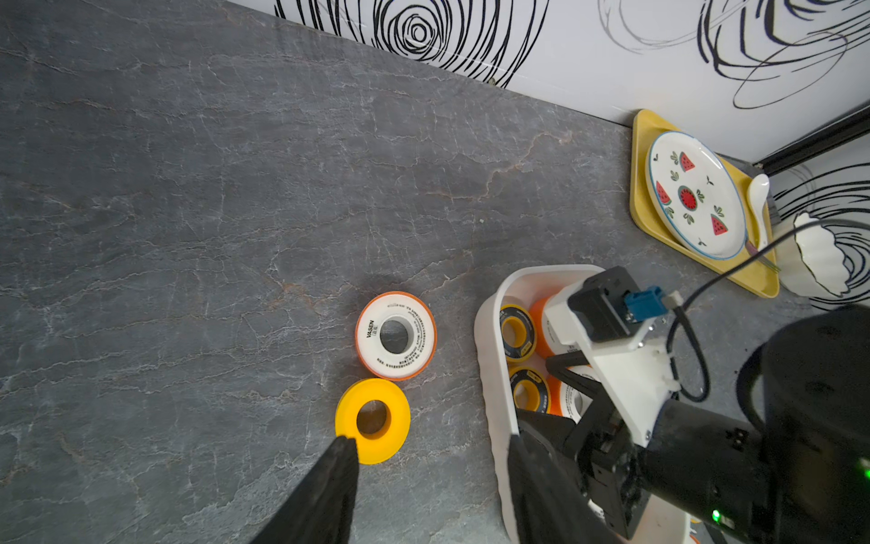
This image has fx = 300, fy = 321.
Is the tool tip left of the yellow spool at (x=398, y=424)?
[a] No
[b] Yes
[a]
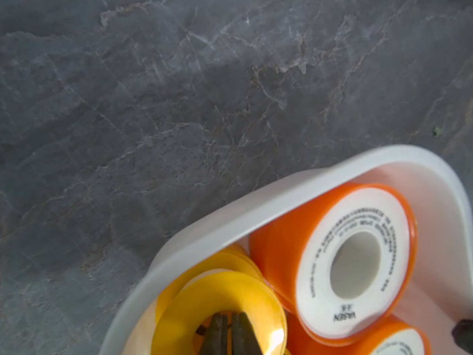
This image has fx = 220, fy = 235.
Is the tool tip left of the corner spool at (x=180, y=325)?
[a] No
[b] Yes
[a]
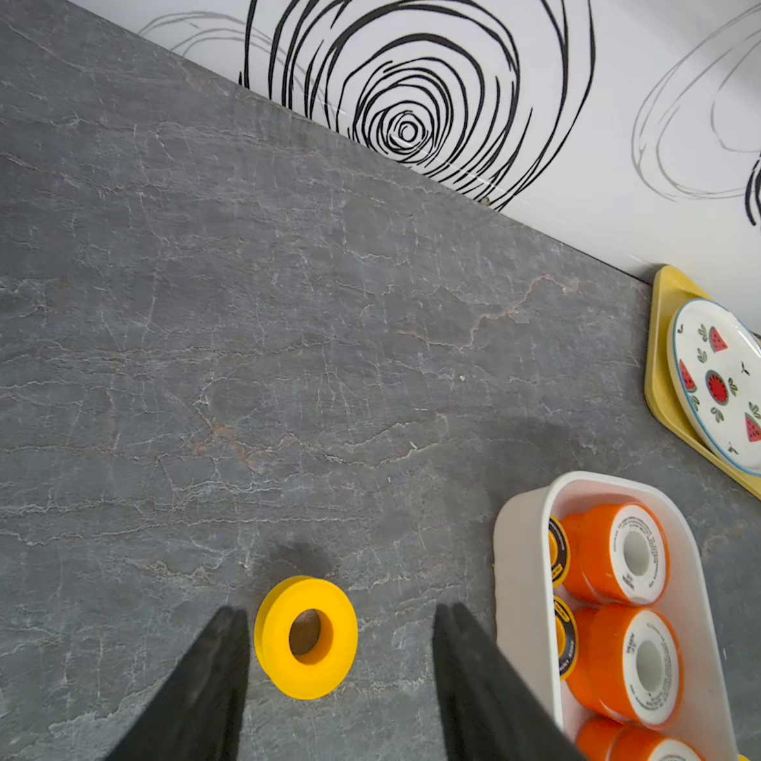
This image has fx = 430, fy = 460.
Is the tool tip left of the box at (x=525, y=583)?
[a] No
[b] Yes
[b]
